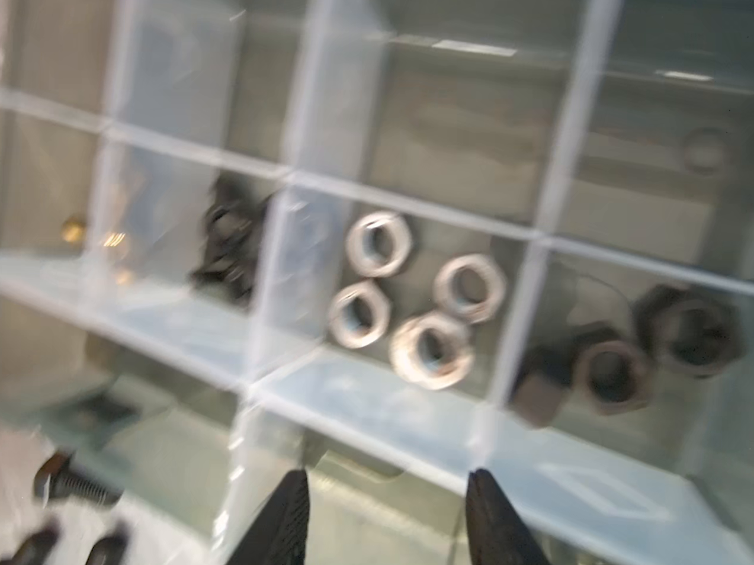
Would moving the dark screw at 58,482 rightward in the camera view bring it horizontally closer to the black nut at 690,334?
yes
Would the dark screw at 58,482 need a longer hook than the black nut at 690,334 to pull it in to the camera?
yes
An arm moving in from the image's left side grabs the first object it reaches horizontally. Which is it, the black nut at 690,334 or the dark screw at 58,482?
the dark screw
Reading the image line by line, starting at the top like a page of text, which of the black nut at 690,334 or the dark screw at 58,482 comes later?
the dark screw
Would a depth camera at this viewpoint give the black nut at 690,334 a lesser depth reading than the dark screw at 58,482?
yes
